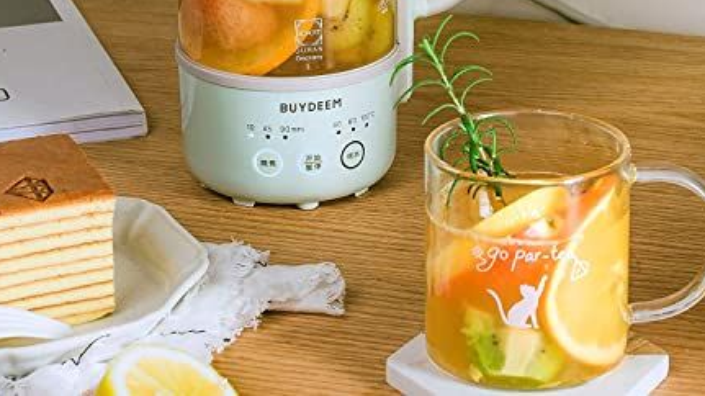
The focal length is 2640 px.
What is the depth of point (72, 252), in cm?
108.7
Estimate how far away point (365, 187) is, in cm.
122.1
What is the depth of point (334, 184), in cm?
120.8
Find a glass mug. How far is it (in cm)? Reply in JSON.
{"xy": [540, 251], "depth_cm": 102.1}
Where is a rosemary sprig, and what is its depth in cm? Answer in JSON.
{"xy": [468, 130], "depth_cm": 105.1}
